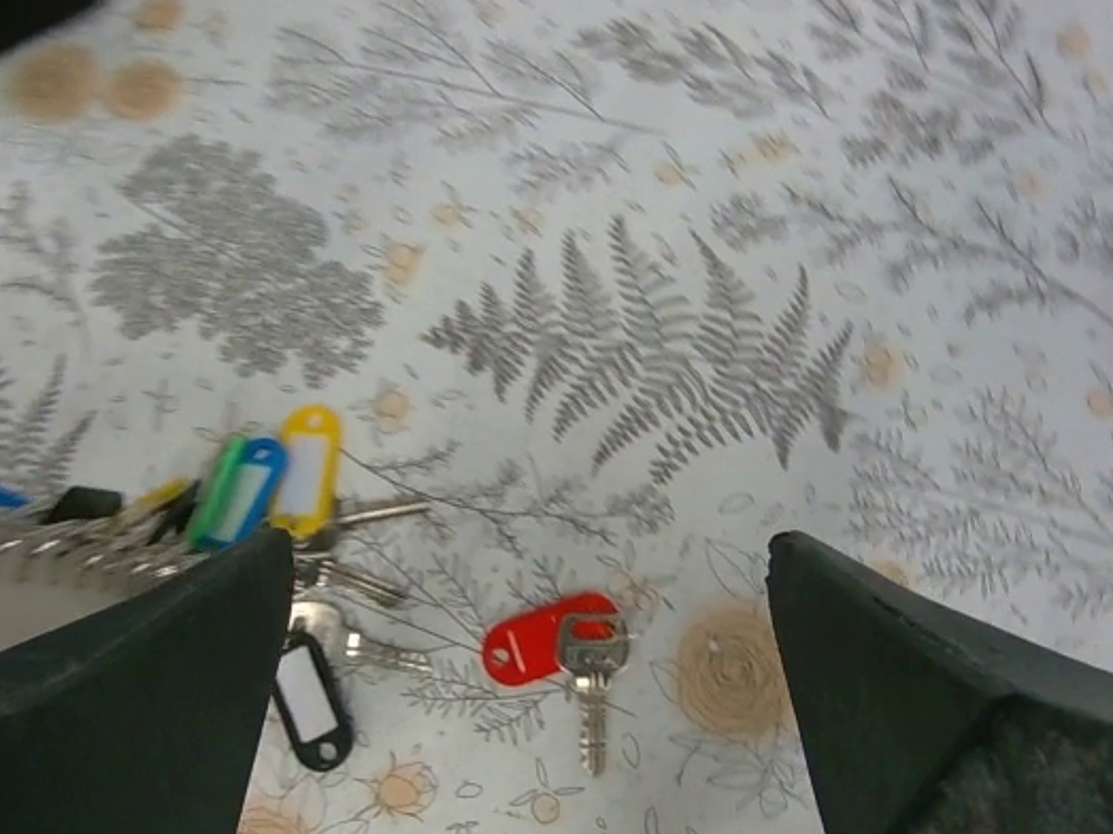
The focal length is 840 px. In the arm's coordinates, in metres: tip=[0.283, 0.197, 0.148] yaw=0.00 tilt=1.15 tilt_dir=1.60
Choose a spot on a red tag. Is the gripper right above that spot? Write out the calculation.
Red tag: at (524, 649)
Going straight down, the gripper lands at: (563, 615)
Error right in the image ≈ -0.014 m
Error up in the image ≈ -0.011 m
Image right, in the arm's axes = (cos(yaw), sin(yaw)) = (cos(0.00), sin(0.00)) = (1.000, 0.000)
Image up, in the arm's axes = (-sin(yaw), cos(yaw)) = (0.000, 1.000)
Move = error right × image right + error up × image up = -0.014 × (1.000, 0.000) + (-0.011) × (0.000, 1.000) = (-0.014, -0.011) m
Goal = tip + move = (0.283, 0.197) + (-0.014, -0.011) = (0.269, 0.186) m
Length of the move = √((-0.014)² + (-0.011)²) = 0.018 m
Lined up (within 0.02 m)? 0.018 < 0.02, so yes
